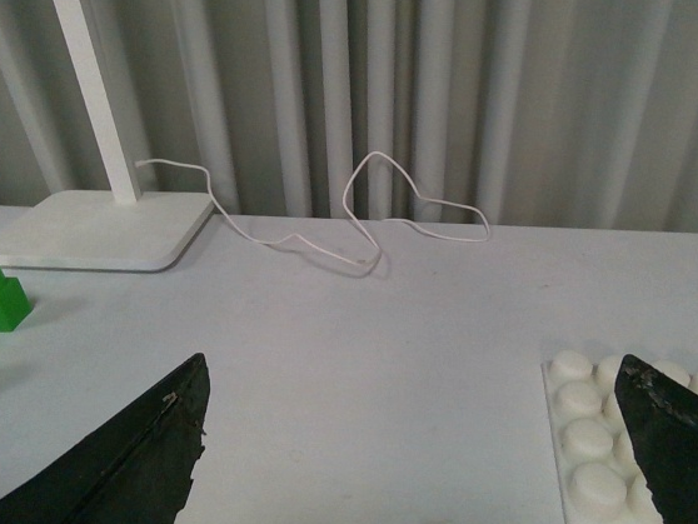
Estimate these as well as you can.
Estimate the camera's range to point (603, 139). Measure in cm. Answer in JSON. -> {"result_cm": 55.1}
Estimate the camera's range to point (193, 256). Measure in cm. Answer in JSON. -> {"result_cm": 53.5}
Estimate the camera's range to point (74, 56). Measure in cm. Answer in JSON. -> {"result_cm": 50.9}
